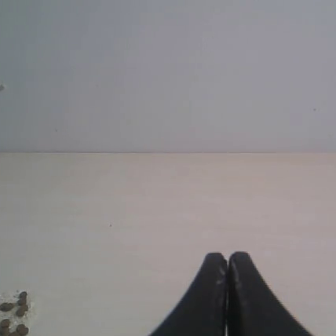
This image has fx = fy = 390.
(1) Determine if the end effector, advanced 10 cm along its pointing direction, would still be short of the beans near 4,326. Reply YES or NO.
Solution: YES
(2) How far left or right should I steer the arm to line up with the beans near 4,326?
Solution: It's 20.1 cm left.
